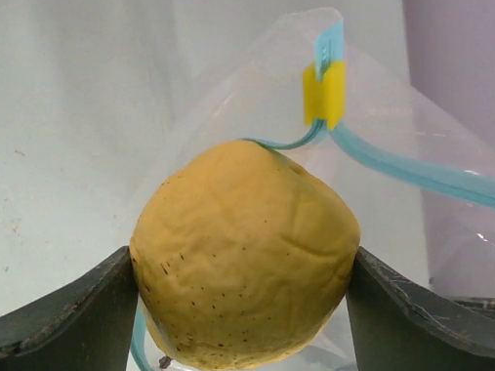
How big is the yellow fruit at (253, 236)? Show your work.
Real size ≈ 6.9 cm
Edge pixels: (174, 358), (299, 166)
Size in pixels = √((299 - 174)² + (358 - 166)²) = 229 px
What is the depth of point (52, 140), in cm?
32.2
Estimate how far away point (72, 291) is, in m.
0.102
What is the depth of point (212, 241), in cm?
11.3
